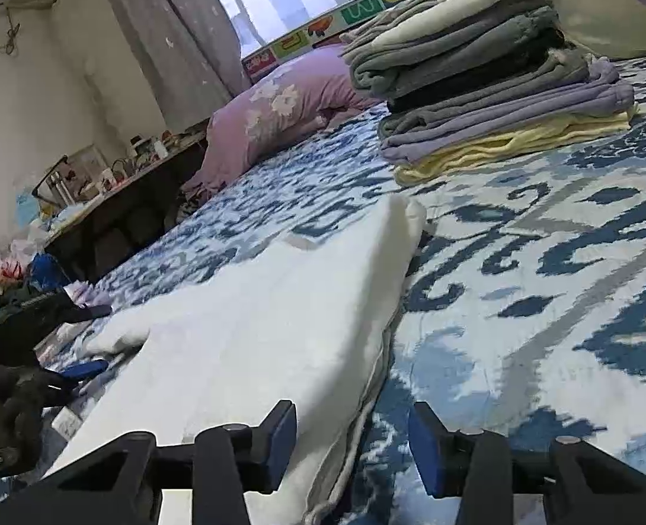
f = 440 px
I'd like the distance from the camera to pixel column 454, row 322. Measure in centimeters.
23.6 centimeters
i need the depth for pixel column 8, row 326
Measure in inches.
13.4 inches
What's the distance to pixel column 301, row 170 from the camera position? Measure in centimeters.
91.7 centimeters
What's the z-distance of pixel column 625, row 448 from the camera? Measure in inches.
4.6 inches
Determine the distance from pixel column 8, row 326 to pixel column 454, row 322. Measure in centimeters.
38.5 centimeters
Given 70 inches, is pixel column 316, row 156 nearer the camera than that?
yes
